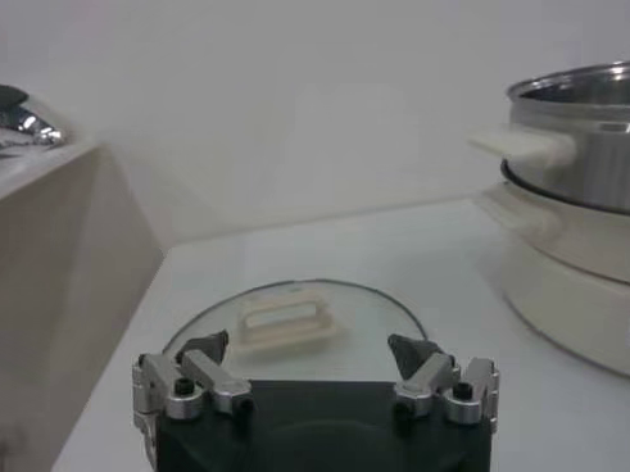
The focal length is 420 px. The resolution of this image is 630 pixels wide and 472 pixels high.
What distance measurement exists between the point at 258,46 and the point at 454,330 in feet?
1.571

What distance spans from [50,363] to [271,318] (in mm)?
674

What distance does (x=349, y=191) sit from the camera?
72.9 cm

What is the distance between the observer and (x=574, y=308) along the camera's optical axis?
36.2cm

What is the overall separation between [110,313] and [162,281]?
264 mm

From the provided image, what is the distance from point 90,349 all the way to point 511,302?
774 millimetres

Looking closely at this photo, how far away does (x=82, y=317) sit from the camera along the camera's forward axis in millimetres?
795

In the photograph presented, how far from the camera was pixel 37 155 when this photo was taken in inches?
21.36

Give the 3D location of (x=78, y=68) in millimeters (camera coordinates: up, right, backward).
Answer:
(253, -357, -618)

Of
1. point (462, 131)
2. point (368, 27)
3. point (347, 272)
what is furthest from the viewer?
point (462, 131)

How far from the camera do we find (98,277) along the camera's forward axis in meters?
0.764

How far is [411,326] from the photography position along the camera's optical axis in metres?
0.450

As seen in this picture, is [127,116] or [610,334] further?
[127,116]

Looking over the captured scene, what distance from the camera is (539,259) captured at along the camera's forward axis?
38.6cm

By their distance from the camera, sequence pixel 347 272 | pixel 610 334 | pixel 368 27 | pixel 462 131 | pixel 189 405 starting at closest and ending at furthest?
pixel 189 405
pixel 610 334
pixel 347 272
pixel 368 27
pixel 462 131

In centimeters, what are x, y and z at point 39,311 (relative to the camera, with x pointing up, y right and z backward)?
(-14.4, -53.1, -78.2)

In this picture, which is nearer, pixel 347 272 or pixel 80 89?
pixel 347 272

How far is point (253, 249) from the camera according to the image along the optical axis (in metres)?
0.673

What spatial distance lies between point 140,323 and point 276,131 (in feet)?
1.172

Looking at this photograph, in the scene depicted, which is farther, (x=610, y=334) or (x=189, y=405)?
(x=610, y=334)

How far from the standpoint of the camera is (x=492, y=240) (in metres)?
0.597

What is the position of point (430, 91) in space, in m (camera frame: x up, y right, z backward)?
(0.225, 0.180, -0.668)

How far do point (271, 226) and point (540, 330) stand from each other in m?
0.458
